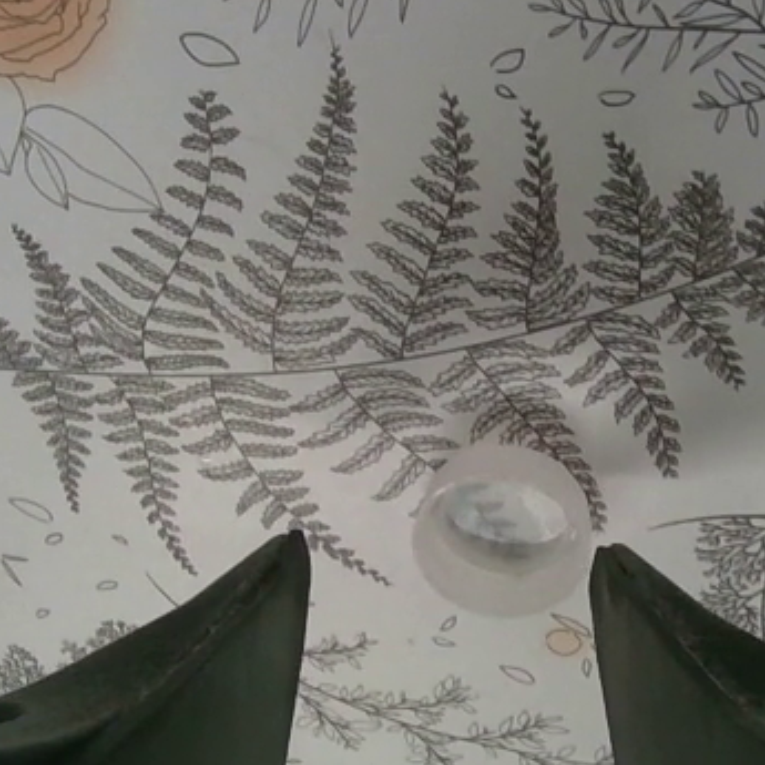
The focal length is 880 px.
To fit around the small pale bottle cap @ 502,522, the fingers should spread 35mm.
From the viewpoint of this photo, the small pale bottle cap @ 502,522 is 171mm away.
